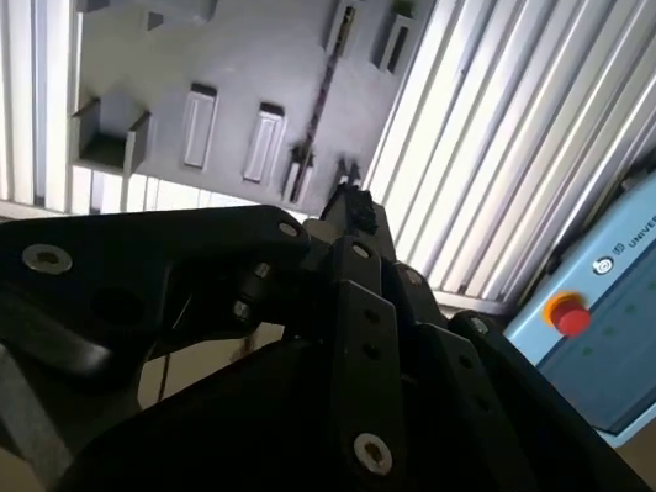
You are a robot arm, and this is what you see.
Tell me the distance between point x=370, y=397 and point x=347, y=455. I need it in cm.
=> 1.3 cm
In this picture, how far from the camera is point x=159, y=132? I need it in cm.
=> 34.2 cm
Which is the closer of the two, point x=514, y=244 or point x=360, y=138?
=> Point x=360, y=138
